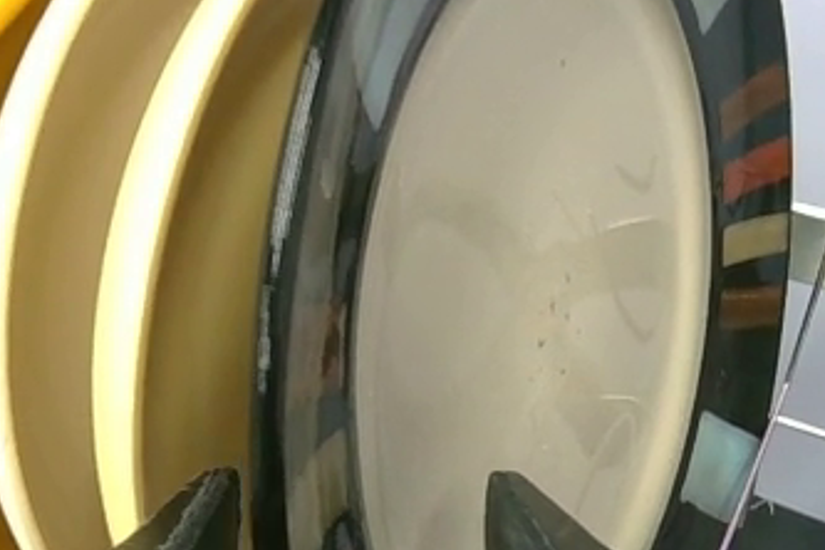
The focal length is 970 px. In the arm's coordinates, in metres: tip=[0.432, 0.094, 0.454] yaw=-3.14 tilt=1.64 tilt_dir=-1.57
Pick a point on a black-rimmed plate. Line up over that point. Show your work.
Black-rimmed plate: pixel (528, 246)
Spot straight below the gripper: (360, 493)
Gap right in the image ≈ 0.033 m
Gap up in the image ≈ 0.063 m
Image right, in the arm's axes = (cos(yaw), sin(yaw)) = (cos(-3.14), sin(-3.14)) = (-1.000, -0.002)
Image up, in the arm's axes = (-sin(yaw), cos(yaw)) = (0.002, -1.000)
Move = gap right × image right + gap up × image up = 0.033 × (-1.000, -0.002) + 0.063 × (0.002, -1.000) = (-0.033, -0.063) m
Target = tip + move = (0.432, 0.094) + (-0.033, -0.063) = (0.399, 0.031) m
Length of the move = √((-0.033)² + (-0.063)²) = 0.071 m
Lined up before the move (within 0.02 m)? 0.071 ≥ 0.02, so no
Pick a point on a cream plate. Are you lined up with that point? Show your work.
Cream plate: pixel (110, 23)
Spot straight below the gripper: (360, 493)
Gap right in the image ≈ -0.036 m
Gap up in the image ≈ 0.059 m
Image right, in the arm's axes = (cos(yaw), sin(yaw)) = (cos(-3.14), sin(-3.14)) = (-1.000, -0.002)
Image up, in the arm's axes = (-sin(yaw), cos(yaw)) = (0.002, -1.000)
Move = gap right × image right + gap up × image up = -0.036 × (-1.000, -0.002) + 0.059 × (0.002, -1.000) = (0.036, -0.059) m
Target = tip + move = (0.432, 0.094) + (0.036, -0.059) = (0.468, 0.035) m
Length of the move = √(0.036² + (-0.059)²) = 0.069 m
Lined up (within 0.02 m)? 0.069 ≥ 0.02, so no
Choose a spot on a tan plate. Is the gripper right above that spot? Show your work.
Tan plate: pixel (182, 263)
Spot straight below the gripper: (360, 493)
Gap right in the image ≈ -0.026 m
Gap up in the image ≈ 0.027 m
Image right, in the arm's axes = (cos(yaw), sin(yaw)) = (cos(-3.14), sin(-3.14)) = (-1.000, -0.002)
Image up, in the arm's axes = (-sin(yaw), cos(yaw)) = (0.002, -1.000)
Move = gap right × image right + gap up × image up = -0.026 × (-1.000, -0.002) + 0.027 × (0.002, -1.000) = (0.026, -0.027) m
Target = tip + move = (0.432, 0.094) + (0.026, -0.027) = (0.458, 0.067) m
Length of the move = √(0.026² + (-0.027)²) = 0.037 m
Lined up (within 0.02 m)? 0.037 ≥ 0.02, so no
